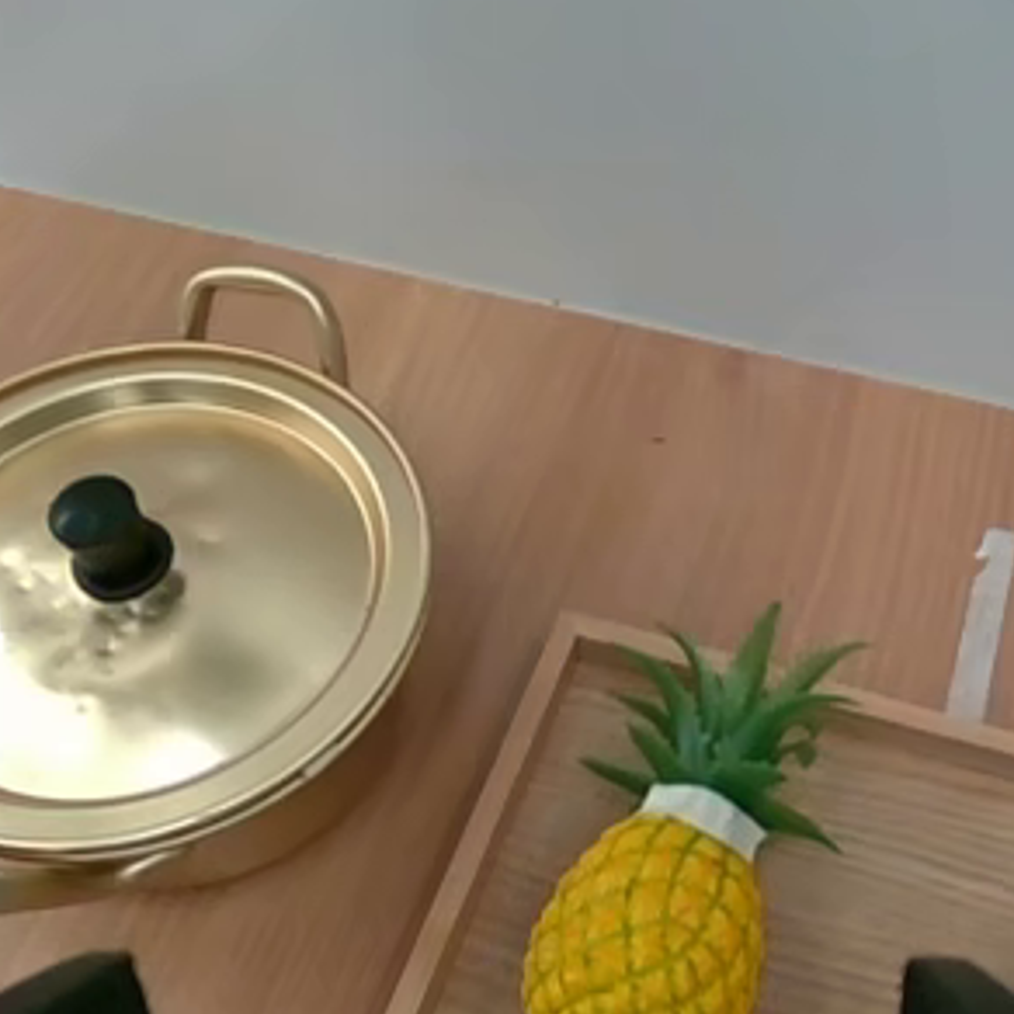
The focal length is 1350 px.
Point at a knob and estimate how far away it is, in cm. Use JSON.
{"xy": [119, 546], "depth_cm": 34.9}
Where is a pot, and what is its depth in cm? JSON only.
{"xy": [109, 623], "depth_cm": 35.8}
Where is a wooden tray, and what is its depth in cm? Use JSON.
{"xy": [998, 842], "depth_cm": 39.6}
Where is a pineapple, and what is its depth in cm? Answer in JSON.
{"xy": [644, 963], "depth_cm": 32.0}
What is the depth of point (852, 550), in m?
0.461
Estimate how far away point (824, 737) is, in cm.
41.4
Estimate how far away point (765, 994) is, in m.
0.373
